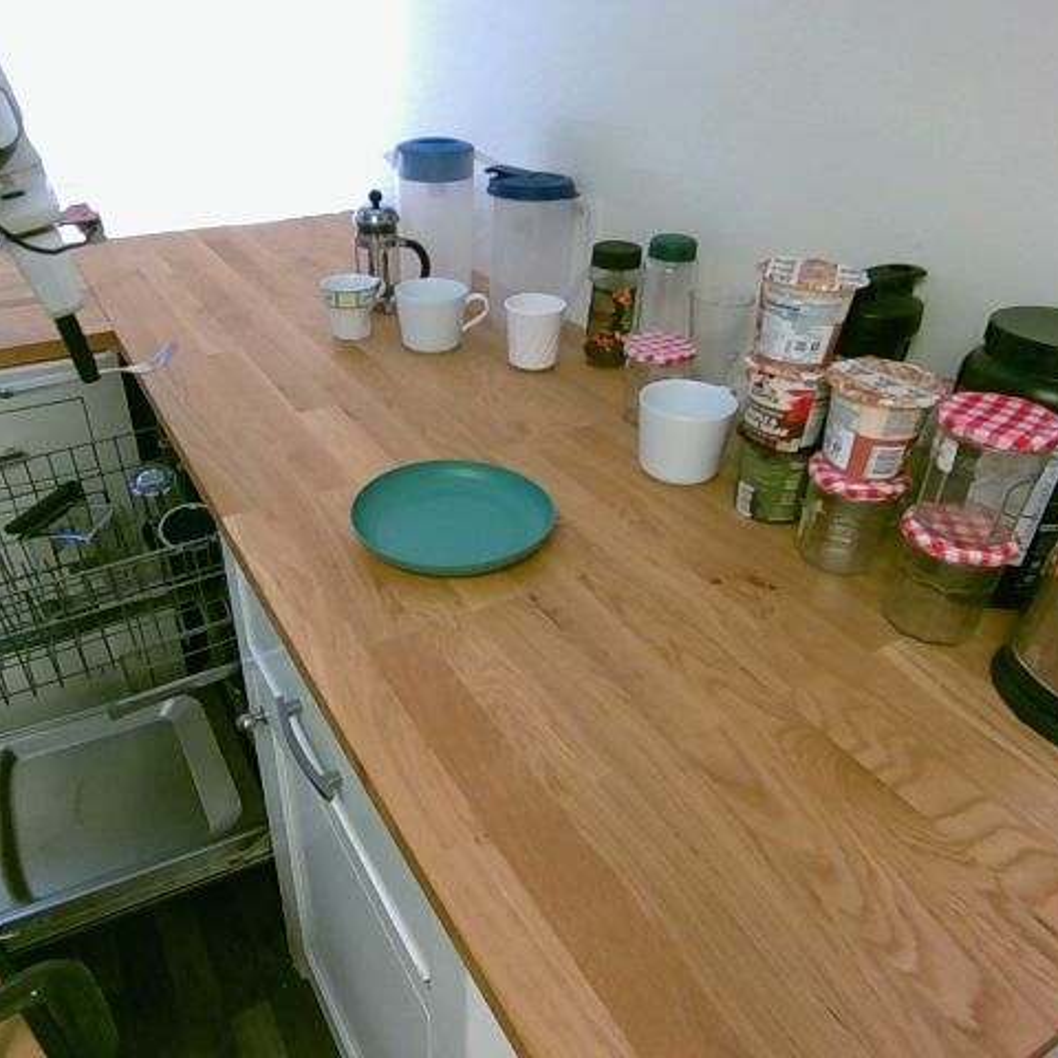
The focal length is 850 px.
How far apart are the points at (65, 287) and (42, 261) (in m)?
0.029
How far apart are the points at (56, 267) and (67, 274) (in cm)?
1.1
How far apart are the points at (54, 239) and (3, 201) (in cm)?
5.4
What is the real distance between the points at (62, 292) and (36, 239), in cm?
5.1
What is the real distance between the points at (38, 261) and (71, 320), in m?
0.112
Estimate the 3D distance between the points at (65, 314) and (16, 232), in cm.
11.9
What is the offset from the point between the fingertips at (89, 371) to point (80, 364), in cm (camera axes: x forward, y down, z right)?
-1.9, -0.4, -0.2
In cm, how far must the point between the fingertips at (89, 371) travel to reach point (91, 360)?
2.0
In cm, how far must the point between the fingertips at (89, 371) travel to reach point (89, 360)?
2.0
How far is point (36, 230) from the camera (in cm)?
80.0
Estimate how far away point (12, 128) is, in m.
0.753
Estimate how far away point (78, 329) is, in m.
0.913
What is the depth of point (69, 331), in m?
0.910
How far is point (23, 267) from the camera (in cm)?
79.3
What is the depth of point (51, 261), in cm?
80.2
